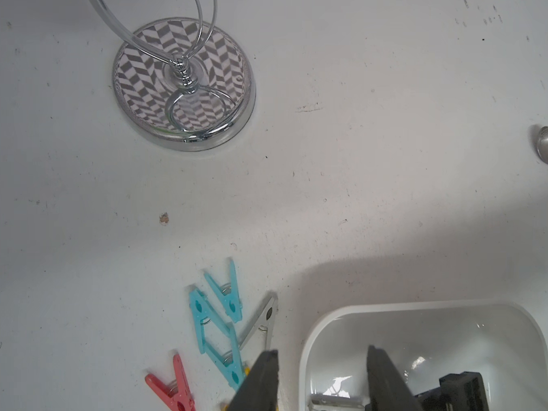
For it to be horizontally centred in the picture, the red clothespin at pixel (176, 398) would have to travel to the right.
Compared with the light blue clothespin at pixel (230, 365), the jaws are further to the right in the image.
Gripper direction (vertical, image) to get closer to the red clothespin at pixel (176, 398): down.
